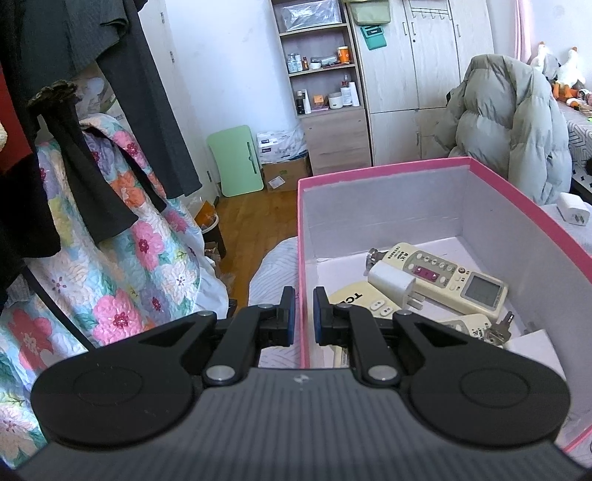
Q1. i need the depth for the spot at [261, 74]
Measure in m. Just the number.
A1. 1.861

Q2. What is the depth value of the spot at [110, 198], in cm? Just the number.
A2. 64.3

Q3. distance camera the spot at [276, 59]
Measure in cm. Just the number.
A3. 178.6

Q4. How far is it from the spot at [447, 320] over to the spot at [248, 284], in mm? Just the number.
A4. 1273

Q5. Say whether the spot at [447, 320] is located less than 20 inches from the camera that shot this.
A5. Yes.

